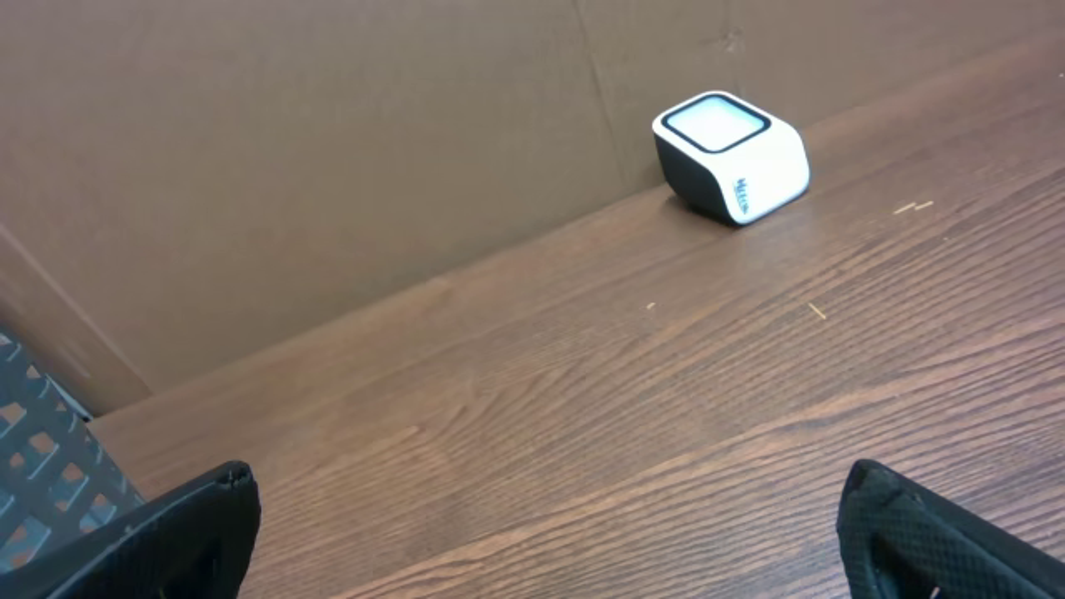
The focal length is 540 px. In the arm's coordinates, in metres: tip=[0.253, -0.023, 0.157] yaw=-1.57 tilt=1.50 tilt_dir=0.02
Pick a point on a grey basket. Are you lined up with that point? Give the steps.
Grey basket: pixel (69, 491)
Going straight down, the gripper lands: below the picture
Offset right in the picture ≈ -0.265 m
Offset up in the picture ≈ 0.117 m
Picture right, in the arm's axes = (cos(yaw), sin(yaw)) = (cos(-1.57), sin(-1.57)) = (0.001, -1.000)
Picture up, in the arm's axes = (-sin(yaw), cos(yaw)) = (1.000, 0.001)
Move = offset right × picture right + offset up × picture up = -0.265 × (0.001, -1.000) + 0.117 × (1.000, 0.001) = (0.117, 0.265) m
Target = tip + move = (0.253, -0.023) + (0.117, 0.265) = (0.370, 0.242) m
Length of the move = √(0.117² + 0.265²) = 0.290 m
Lined up (within 0.02 m)? 0.290 ≥ 0.02, so no
